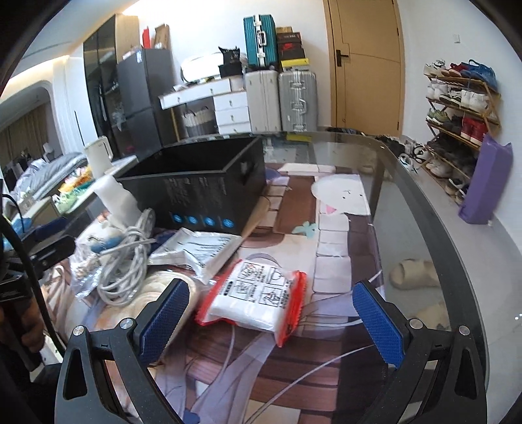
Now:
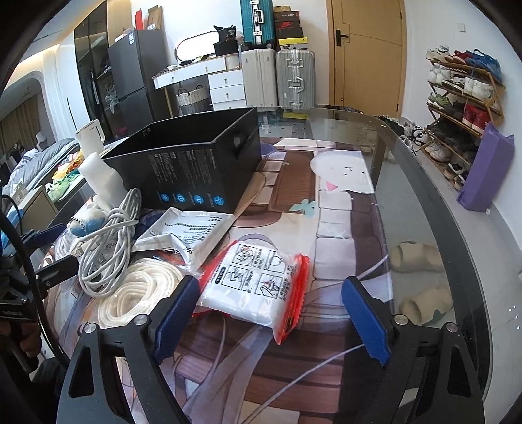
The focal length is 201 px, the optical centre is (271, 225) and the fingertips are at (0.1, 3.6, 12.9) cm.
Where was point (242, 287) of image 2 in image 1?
[248, 298]
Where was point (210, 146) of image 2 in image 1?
[221, 175]
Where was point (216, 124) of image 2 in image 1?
[225, 152]
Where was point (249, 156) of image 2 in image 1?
[254, 182]
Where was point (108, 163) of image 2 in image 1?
[123, 185]
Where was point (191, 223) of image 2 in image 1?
[202, 242]
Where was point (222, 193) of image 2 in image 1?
[231, 216]
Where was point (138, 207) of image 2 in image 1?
[152, 226]
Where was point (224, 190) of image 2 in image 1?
[233, 214]
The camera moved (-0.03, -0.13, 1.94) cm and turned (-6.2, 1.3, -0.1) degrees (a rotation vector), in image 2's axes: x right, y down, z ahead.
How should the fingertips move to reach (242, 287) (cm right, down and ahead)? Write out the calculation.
In image 1: (248, 298)
Lens distortion: too large to triangulate
Depth by eye ≈ 10.7 cm
Right of the camera = (x - centre x) × depth / focal length = (242 - 271) × 10.7 / 201 = -1.5 cm
Down from the camera = (y - centre y) × depth / focal length = (287 - 225) × 10.7 / 201 = 3.3 cm
Offset = (right, down, depth) - fingertips = (-1.5, 3.3, 10.7) - (0.1, 3.6, 12.9) = (-1.6, -0.3, -2.2) cm
Is that point where the fingertips would close? yes
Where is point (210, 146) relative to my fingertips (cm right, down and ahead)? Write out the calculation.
In image 1: (221, 175)
Lens distortion: small
Without the rotation = (221, 175) rotated by (6.2, -1.3, 0.1) degrees = (214, 151)
Disparity in y = 151 - 146 = 5 px, too small to triangulate
Depth by eye ≈ 13.6 cm
Right of the camera ≈ -4.5 cm
Down from the camera ≈ -5.9 cm
Offset = (right, down, depth) - fingertips = (-4.5, -5.9, 13.6) - (0.1, 3.6, 12.9) = (-4.6, -9.5, 0.7) cm
Is that point where the fingertips would close? no
